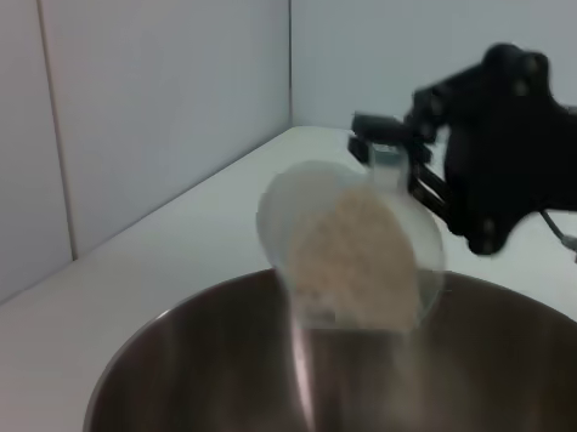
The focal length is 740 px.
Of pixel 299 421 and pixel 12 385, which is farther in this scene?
pixel 12 385

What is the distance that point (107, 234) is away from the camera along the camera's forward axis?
613 millimetres

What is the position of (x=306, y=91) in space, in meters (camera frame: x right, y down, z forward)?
(0.022, -0.148, 0.876)

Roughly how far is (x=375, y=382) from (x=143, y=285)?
0.22 m

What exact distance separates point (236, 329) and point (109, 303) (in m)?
0.18

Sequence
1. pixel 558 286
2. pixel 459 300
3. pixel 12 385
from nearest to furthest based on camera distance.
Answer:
pixel 459 300, pixel 12 385, pixel 558 286

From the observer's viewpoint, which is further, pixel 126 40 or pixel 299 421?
pixel 126 40

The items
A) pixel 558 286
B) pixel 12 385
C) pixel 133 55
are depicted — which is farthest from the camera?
pixel 133 55

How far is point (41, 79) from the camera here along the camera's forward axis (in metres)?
0.52

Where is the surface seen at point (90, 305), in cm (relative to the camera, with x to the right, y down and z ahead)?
(-13.9, 6.3, 52.4)

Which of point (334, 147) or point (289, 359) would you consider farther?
point (334, 147)

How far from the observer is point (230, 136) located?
2.516 feet

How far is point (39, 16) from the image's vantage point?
50.1 cm

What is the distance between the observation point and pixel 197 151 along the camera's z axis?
71.5 cm

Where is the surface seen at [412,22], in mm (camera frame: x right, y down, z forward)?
(132, -208, 789)

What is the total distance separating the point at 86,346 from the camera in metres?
0.48

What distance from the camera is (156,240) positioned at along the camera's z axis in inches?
24.12

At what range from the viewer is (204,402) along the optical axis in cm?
36.1

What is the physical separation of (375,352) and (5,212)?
0.28m

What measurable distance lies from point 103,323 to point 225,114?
307 mm

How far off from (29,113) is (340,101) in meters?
0.43

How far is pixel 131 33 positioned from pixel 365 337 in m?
0.33

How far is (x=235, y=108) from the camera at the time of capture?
764mm
